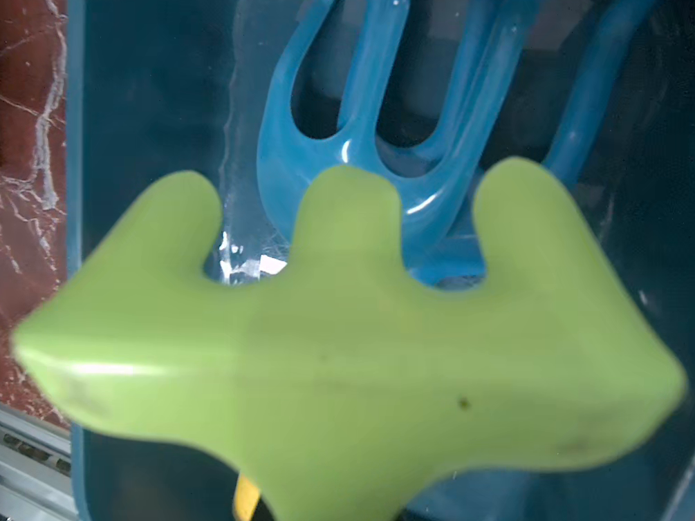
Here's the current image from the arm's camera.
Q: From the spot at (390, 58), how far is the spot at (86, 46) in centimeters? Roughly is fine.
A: About 8 cm.
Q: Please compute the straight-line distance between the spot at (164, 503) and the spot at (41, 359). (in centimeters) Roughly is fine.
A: About 15 cm.
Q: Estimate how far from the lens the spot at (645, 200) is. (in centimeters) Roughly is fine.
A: About 14 cm.
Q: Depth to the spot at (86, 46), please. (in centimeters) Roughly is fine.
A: About 11 cm.
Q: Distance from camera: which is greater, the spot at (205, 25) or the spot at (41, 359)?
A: The spot at (205, 25).
